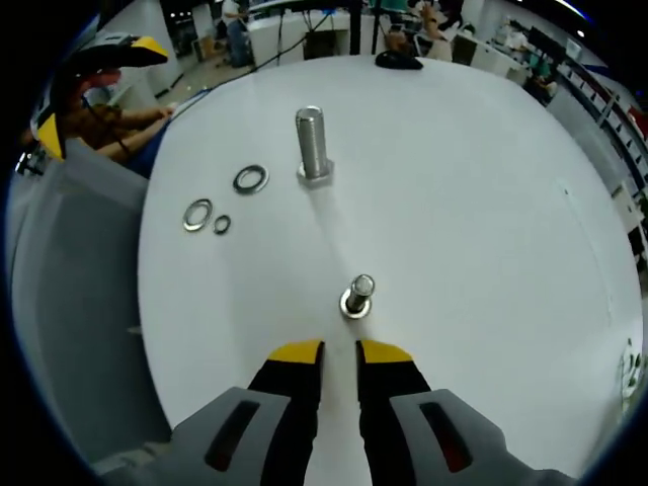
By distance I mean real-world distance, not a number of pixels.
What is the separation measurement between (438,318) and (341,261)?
0.081 m

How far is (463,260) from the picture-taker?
147 mm

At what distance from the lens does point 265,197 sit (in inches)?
6.91

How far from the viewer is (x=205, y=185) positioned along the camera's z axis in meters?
0.187

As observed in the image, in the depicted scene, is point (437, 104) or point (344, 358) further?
point (437, 104)

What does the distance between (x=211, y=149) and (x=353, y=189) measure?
0.183 meters

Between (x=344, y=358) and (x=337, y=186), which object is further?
(x=337, y=186)

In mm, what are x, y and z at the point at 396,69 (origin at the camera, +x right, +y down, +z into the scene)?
(130, -356, 305)

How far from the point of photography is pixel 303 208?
170 mm

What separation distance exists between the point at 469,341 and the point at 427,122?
250 millimetres

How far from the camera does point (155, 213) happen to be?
7.04 inches

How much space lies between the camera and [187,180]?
19.3cm

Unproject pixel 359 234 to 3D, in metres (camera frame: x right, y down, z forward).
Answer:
(0.021, -0.009, 0.158)

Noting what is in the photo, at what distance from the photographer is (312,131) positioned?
0.423 ft

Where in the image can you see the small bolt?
(354,297)

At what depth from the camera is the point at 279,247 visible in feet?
0.512
